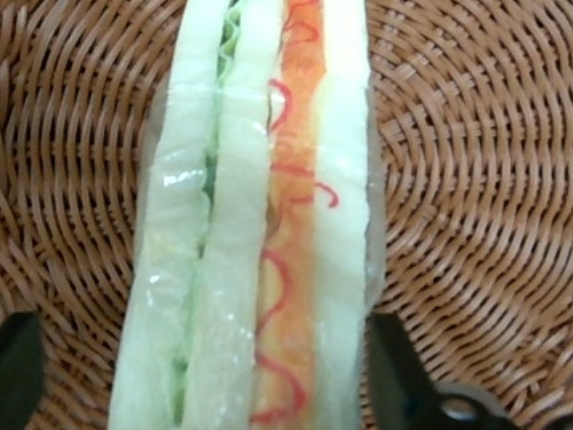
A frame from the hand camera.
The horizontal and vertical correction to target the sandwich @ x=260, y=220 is 0.013m right and 0.038m up.
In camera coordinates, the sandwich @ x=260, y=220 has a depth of 0.135m.
